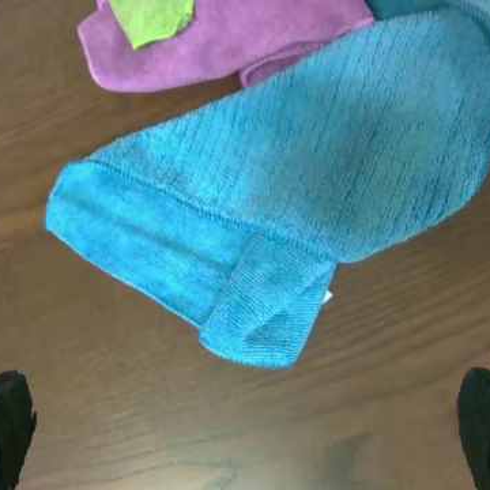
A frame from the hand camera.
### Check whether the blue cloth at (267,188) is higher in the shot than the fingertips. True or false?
true

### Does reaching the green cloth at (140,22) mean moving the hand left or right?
left

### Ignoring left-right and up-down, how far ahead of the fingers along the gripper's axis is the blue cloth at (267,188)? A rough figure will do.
7 in

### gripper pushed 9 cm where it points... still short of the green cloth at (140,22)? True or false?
true

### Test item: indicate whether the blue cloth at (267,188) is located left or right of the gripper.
right

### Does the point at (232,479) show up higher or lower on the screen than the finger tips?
lower

